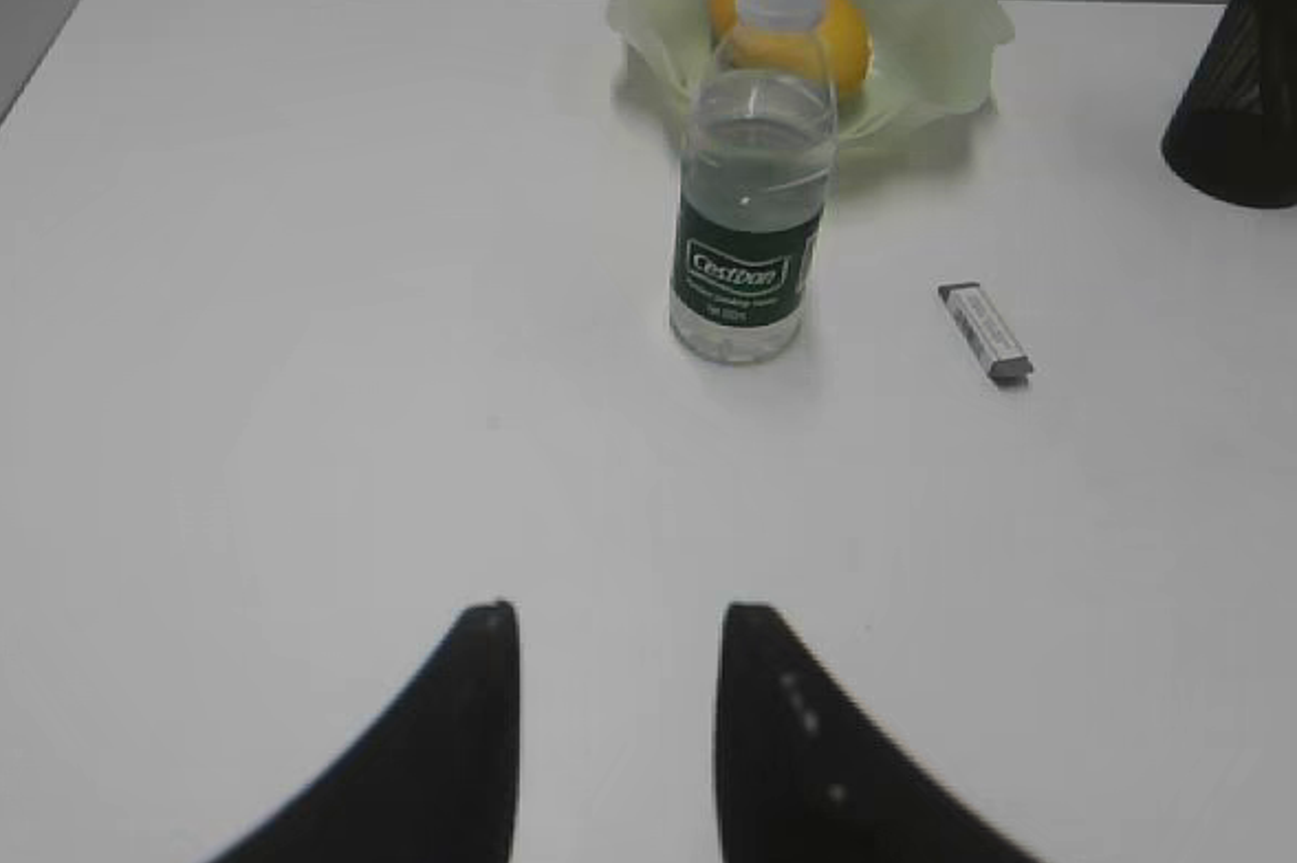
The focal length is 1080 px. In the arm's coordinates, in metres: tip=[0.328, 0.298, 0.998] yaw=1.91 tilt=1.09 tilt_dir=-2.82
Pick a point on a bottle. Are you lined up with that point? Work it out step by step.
Bottle: at (760, 133)
Going straight down, the gripper lands: below the image
Offset right in the image ≈ 0.061 m
Offset up in the image ≈ 0.279 m
Image right, in the arm's axes = (cos(yaw), sin(yaw)) = (cos(1.91), sin(1.91)) = (-0.333, 0.943)
Image up, in the arm's axes = (-sin(yaw), cos(yaw)) = (-0.943, -0.333)
Move = offset right × image right + offset up × image up = 0.061 × (-0.333, 0.943) + 0.279 × (-0.943, -0.333) = (-0.283, -0.035) m
Goal = tip + move = (0.328, 0.298) + (-0.283, -0.035) = (0.045, 0.263) m
Length of the move = √((-0.283)² + (-0.035)²) = 0.285 m
Lined up (within 0.02 m)? 0.285 ≥ 0.02, so no
